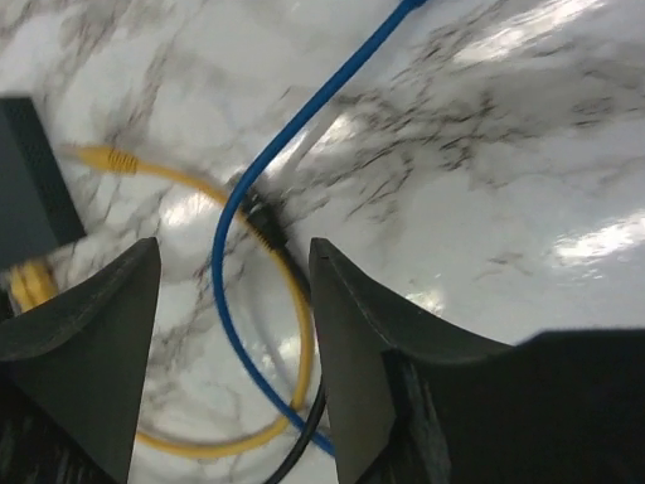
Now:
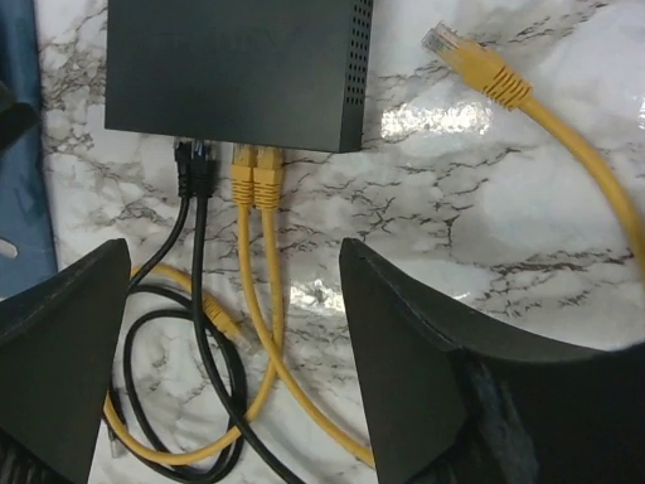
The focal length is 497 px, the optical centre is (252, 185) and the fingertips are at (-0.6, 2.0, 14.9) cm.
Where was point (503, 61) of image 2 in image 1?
[110, 149]
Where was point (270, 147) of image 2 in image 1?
[28, 264]
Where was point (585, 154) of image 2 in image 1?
[189, 180]
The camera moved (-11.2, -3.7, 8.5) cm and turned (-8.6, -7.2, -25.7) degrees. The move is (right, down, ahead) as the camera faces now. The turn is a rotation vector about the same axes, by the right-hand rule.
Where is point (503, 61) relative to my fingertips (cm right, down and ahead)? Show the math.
In image 1: (110, 149)
Lens distortion: small
Corrected for the turn = (110, 149) rotated by (8.6, 7.2, 25.7) degrees = (216, 32)
Shift in x = 216 - 503 = -287 px
Pixels from centre = 216 - 252 = -36 px
Depth = (focal length * move right - pixels from centre * move ahead) / shift = (497 * (-11.2) - (-36) * 8.5) / (-287) = (-5566.4 - (-306)) / (-287) = -5260.4 / (-287) = 18.3 cm
Right of the camera = (x - centre x) * depth / focal length = (503 - 252) * 18.3 / 497 = 9.2 cm
Down from the camera = (y - centre y) * depth / focal length = (61 - 185) * 18.3 / 497 = -4.6 cm
Offset = (right, down, depth) - fingertips = (9.2, -4.6, 18.3) - (-0.6, 2.0, 14.9) = (9.8, -6.6, 3.4) cm
Between the fingers? no
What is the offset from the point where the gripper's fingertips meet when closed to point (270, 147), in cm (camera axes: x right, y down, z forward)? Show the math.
In image 1: (28, 264)
Lens distortion: small
Corrected for the turn = (28, 264) rotated by (8.6, 7.2, 25.7) degrees = (102, 103)
Shift in x = 102 - 270 = -168 px
Pixels from centre = 102 - 252 = -150 px
Depth = (focal length * move right - pixels from centre * move ahead) / shift = (497 * (-11.2) - (-150) * 8.5) / (-168) = (-5566.4 - (-1275)) / (-168) = -4291.4 / (-168) = 25.5 cm
Right of the camera = (x - centre x) * depth / focal length = (270 - 252) * 25.5 / 497 = 0.9 cm
Down from the camera = (y - centre y) * depth / focal length = (147 - 185) * 25.5 / 497 = -1.9 cm
Offset = (right, down, depth) - fingertips = (0.9, -1.9, 25.5) - (-0.6, 2.0, 14.9) = (1.5, -3.9, 10.6) cm
Between the fingers? no
